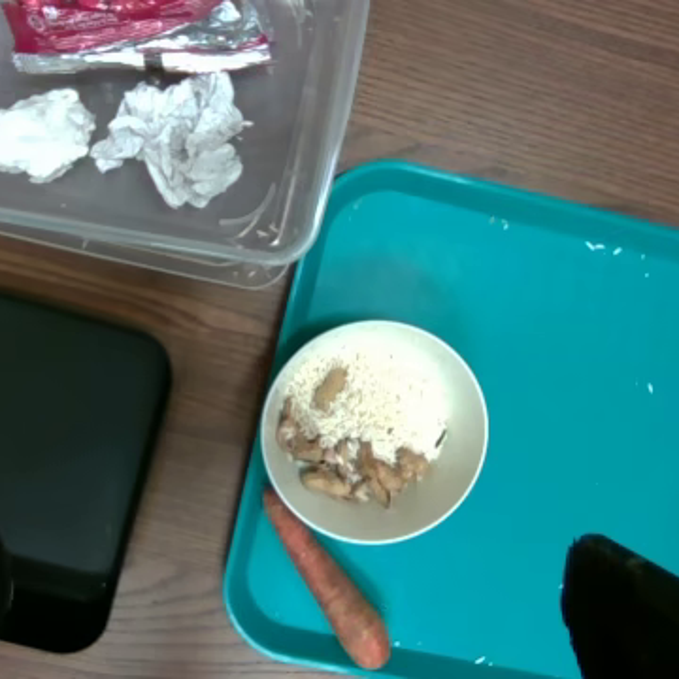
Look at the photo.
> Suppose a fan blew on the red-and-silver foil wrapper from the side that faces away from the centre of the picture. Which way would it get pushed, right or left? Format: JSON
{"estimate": "right"}
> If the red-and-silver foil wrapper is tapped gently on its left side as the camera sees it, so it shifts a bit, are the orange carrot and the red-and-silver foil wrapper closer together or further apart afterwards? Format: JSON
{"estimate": "closer together"}
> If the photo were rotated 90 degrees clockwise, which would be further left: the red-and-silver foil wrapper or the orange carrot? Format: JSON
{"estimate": "the orange carrot"}
